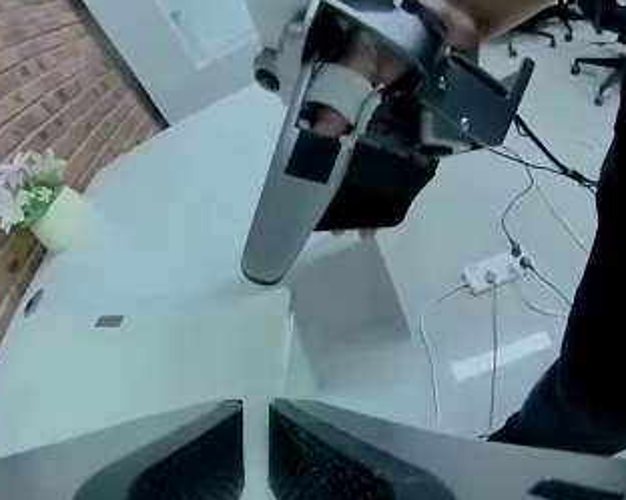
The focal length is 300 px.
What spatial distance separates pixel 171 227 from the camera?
36.5 cm

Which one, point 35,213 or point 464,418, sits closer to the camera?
point 35,213

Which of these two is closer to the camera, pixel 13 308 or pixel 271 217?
pixel 271 217

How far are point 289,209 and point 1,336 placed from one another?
0.605m

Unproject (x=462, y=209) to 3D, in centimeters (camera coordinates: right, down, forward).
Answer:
(55.0, -14.5, 108.1)

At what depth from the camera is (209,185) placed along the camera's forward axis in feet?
1.309

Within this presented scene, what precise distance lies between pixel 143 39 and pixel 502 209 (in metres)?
1.462

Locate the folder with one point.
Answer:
[147, 360]

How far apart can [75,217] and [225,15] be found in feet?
4.591

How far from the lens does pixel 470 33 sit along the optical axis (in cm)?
13.6

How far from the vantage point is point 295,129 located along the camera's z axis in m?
0.118

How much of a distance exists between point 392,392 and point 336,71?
0.562 feet

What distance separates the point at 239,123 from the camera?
0.508 meters

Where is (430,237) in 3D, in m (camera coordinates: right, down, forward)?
(0.412, -0.042, 1.053)

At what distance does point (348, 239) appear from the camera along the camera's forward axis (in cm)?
25.7

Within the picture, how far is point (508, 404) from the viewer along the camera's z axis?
0.676 metres

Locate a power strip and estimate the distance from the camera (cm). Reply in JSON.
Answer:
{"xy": [490, 270], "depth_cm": 91.2}

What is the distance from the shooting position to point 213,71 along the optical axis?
1039 mm
